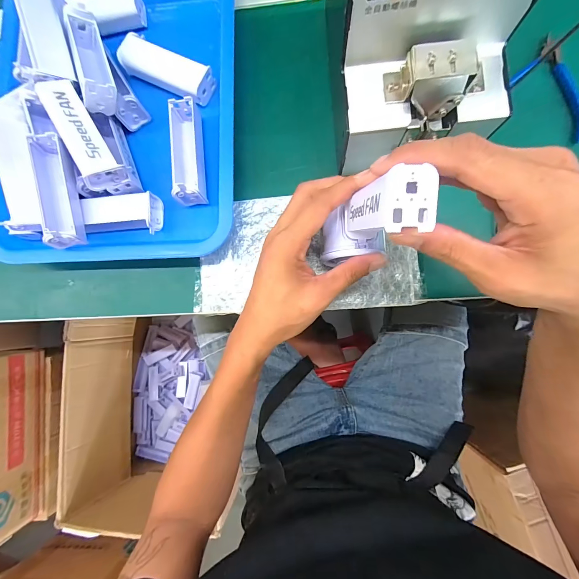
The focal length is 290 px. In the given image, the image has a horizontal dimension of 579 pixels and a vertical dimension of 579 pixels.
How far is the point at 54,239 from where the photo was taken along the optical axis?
266 millimetres

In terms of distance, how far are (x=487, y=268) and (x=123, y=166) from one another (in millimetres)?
317

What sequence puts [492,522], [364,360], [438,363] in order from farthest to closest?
1. [492,522]
2. [364,360]
3. [438,363]

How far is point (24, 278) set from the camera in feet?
1.08

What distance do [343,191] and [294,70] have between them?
219mm

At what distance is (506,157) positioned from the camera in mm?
135

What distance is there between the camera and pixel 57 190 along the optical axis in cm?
29.8

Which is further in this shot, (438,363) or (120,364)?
(120,364)

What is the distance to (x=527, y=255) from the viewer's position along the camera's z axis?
157mm

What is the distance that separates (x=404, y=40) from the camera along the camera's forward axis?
227 millimetres

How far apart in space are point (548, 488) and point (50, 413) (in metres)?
0.95

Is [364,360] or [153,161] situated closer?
[153,161]

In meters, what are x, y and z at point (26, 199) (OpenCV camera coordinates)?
(-0.272, -0.093, 0.305)

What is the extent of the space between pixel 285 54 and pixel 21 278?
0.39 m

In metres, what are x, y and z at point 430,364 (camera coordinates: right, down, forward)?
(0.230, 0.122, 0.479)

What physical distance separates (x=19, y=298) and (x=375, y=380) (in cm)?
50.0

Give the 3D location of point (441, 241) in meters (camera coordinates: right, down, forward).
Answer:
(0.087, -0.027, 0.169)

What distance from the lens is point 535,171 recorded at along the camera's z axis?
134 millimetres

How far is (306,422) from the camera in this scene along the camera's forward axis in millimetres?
436

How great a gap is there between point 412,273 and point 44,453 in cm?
90.8

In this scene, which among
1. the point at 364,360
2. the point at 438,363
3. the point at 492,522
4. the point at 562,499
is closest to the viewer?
the point at 562,499

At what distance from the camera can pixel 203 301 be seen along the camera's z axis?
1.007 ft

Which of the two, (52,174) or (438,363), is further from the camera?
(438,363)
